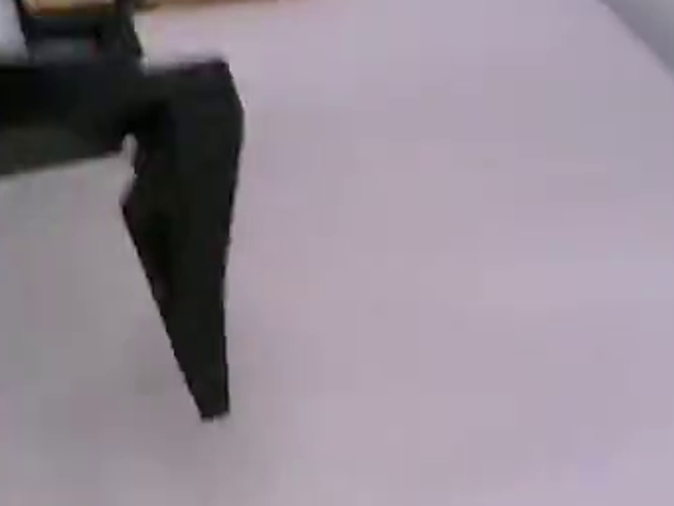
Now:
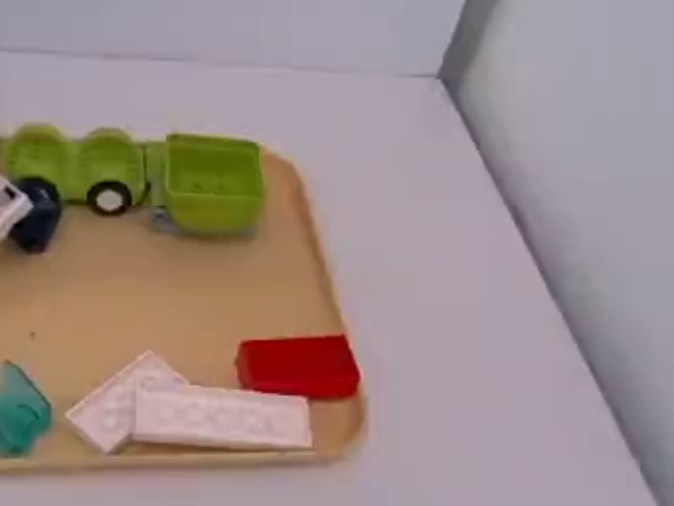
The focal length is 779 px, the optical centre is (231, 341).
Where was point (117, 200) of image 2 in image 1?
out of view
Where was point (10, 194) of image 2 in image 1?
out of view
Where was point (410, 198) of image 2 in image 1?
out of view
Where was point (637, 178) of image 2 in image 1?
out of view
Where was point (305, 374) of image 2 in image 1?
out of view
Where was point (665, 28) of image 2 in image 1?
out of view
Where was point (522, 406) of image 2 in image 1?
out of view
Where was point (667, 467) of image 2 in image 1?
out of view
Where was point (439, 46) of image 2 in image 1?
out of view
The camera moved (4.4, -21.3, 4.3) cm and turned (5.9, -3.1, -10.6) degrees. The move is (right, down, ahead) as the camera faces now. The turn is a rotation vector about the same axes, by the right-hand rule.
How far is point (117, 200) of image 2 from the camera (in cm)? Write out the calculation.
In image 1: out of view, so can't triangulate
Estimated depth ≈ 52.1 cm
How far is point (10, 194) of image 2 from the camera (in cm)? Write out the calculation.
In image 1: out of view, so can't triangulate
Estimated depth ≈ 46.3 cm
